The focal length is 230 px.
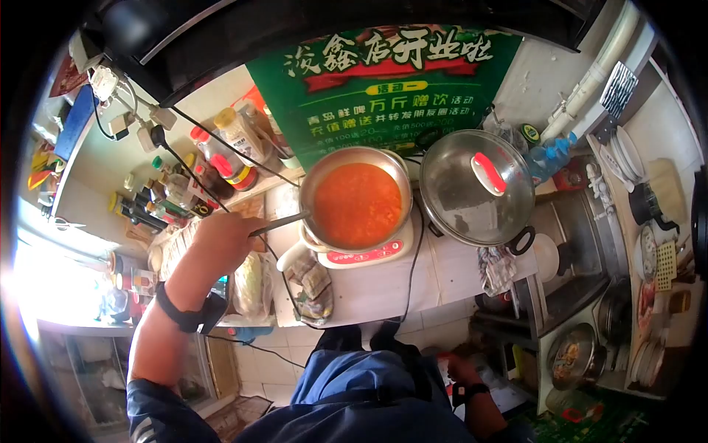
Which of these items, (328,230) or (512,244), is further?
(328,230)

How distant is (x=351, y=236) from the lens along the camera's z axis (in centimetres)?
59.0

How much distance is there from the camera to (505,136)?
0.567 metres

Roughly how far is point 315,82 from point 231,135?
0.297 meters

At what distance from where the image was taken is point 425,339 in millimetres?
1288

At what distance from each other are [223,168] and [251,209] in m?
0.190

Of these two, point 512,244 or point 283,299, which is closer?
point 512,244

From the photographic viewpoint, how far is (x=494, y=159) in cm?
59.1

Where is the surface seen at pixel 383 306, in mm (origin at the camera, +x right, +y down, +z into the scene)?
(54, 235, 616)

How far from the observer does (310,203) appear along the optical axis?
2.013 ft

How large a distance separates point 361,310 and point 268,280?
289mm

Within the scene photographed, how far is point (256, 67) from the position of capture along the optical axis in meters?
0.310

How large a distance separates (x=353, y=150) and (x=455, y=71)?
1.156ft

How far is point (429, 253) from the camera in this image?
0.661 metres

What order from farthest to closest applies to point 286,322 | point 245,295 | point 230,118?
point 286,322 > point 245,295 > point 230,118

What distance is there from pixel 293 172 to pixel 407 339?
1.160m

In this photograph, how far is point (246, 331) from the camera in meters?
1.042

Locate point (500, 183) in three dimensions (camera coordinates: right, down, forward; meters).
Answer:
(0.308, -0.091, 0.444)

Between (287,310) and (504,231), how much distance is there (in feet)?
2.258

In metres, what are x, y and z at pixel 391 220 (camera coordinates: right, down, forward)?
(0.071, -0.009, 0.595)

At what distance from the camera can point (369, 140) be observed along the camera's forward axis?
2.098 feet

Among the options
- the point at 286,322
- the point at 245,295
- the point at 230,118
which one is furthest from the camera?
the point at 286,322
